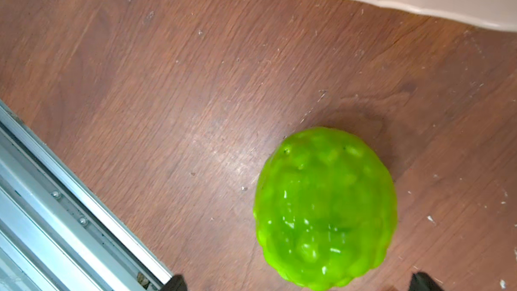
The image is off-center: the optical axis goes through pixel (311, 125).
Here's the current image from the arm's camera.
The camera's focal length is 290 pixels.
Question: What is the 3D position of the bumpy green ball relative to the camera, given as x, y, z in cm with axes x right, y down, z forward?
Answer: (1.2, 3.4, 12.7)

